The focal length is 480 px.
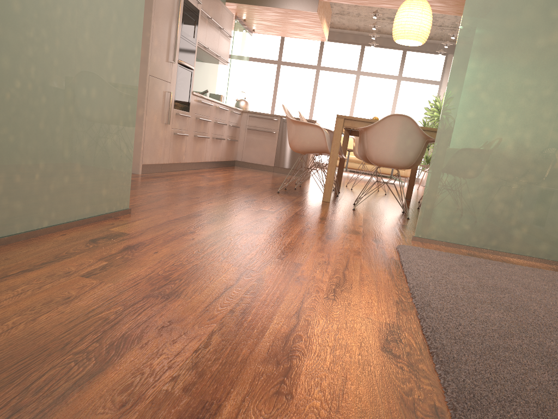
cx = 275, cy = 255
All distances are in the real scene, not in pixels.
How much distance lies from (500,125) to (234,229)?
1.73 meters

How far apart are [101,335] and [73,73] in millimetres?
1276

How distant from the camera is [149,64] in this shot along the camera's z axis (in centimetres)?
433

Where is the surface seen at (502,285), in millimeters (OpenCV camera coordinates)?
(1006, 130, 2134)

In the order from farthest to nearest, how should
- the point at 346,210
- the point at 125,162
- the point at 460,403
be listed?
the point at 346,210 → the point at 125,162 → the point at 460,403

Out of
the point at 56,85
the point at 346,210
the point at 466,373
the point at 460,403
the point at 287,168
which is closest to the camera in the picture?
the point at 460,403

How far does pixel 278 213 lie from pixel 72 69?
178 cm

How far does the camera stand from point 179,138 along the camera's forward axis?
5.35 m

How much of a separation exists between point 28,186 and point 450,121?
7.80ft

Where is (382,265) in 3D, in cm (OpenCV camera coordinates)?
(50, 5, 226)

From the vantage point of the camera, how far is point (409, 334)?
142cm

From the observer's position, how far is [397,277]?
2075mm

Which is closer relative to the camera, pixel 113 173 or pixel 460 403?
pixel 460 403

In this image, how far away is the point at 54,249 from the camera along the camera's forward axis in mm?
1727

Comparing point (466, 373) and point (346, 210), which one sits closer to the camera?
point (466, 373)

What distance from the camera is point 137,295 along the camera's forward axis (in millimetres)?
1394

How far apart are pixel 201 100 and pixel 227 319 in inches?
191

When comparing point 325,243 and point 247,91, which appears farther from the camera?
point 247,91

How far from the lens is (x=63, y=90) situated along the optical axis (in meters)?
1.87

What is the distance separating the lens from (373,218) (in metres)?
3.93

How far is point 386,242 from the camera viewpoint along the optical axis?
9.54 ft

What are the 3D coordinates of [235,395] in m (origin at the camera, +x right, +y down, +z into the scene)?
(-0.08, 0.27, 0.94)

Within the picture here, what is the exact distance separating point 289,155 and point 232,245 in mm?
5728
